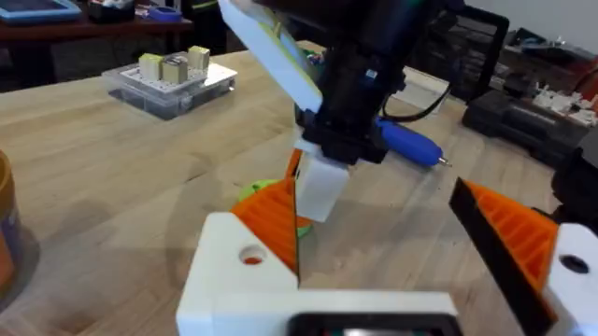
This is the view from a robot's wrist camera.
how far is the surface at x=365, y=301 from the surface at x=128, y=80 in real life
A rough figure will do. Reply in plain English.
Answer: The distance of the surface at x=128, y=80 from the surface at x=365, y=301 is about 54 cm.
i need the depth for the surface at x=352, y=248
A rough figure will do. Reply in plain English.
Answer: Relative to the camera, the surface at x=352, y=248 sits at a depth of 39 cm.
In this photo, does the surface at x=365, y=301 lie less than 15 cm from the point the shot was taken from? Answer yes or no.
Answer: Yes
